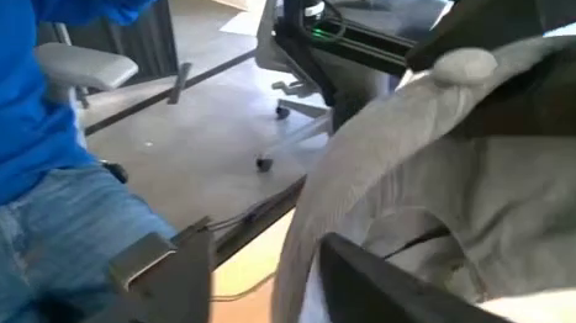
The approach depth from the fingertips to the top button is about 2.9 centimeters.
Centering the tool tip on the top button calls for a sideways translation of 6.0 centimeters right.
